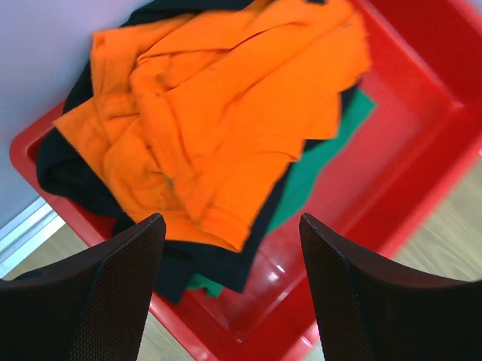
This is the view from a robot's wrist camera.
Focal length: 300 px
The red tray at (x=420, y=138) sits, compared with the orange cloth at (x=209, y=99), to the right in the photo.
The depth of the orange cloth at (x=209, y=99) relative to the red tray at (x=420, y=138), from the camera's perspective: closer.
